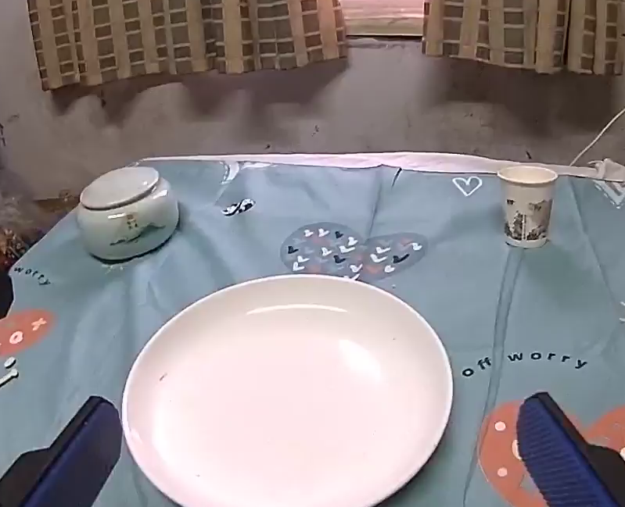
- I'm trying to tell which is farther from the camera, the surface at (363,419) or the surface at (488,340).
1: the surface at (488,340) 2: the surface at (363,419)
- 1
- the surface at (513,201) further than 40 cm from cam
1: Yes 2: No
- 1
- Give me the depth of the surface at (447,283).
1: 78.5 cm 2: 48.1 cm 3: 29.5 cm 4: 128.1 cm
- 2
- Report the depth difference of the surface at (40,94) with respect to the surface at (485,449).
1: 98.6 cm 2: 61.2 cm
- 1
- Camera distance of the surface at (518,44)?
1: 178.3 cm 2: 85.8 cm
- 2
